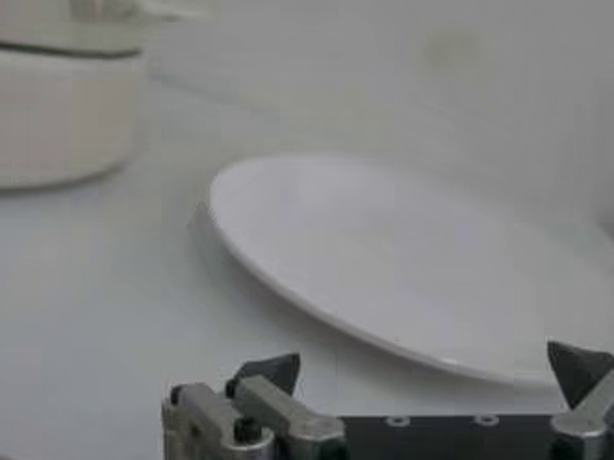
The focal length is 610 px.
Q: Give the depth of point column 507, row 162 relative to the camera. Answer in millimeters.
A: Close to 749mm.
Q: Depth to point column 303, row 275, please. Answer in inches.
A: That's 15.2in.
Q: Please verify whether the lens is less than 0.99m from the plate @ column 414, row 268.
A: yes
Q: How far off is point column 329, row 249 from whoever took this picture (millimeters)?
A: It's roughly 443mm from the lens.
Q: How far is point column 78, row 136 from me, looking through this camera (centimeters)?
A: It's 41.0cm away.
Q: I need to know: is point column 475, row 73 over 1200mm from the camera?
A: no
